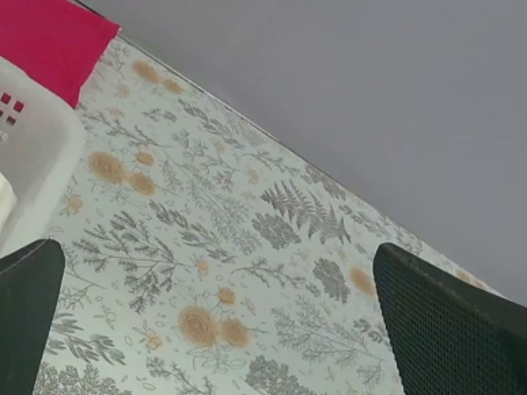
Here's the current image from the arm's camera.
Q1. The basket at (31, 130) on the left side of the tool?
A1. yes

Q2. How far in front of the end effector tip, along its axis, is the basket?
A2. 20.2 centimeters

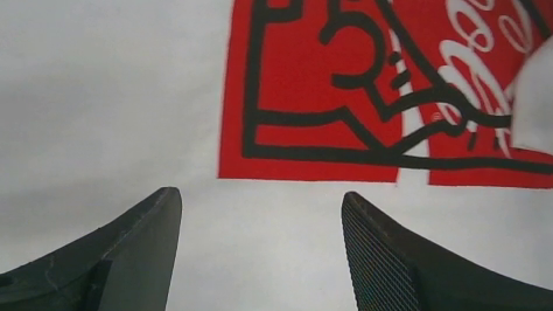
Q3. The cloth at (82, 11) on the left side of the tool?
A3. yes

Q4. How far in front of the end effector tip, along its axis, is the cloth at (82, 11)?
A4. 8.2 centimeters

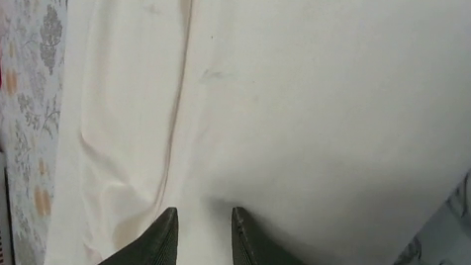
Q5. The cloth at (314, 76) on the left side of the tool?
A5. no

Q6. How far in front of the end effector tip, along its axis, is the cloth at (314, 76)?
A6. 1.4 centimeters

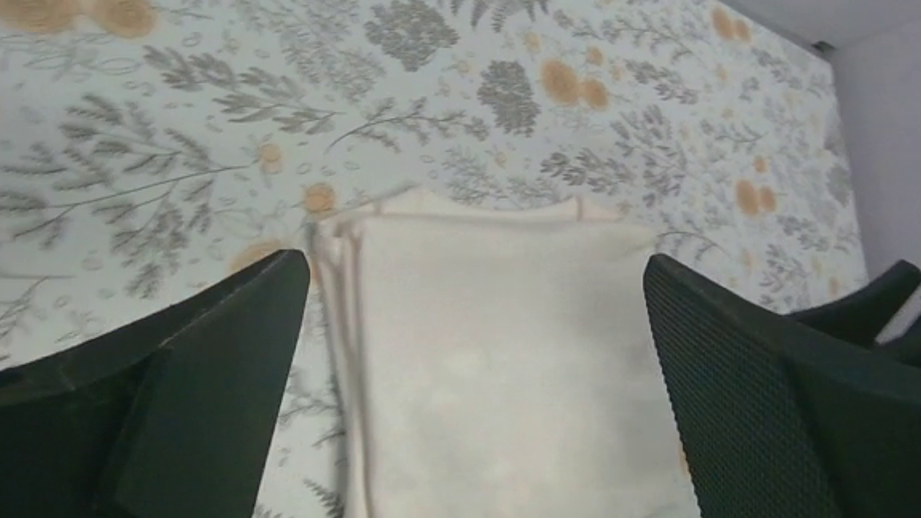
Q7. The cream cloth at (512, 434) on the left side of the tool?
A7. no

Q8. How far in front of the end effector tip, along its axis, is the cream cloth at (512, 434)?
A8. 4.7 centimeters

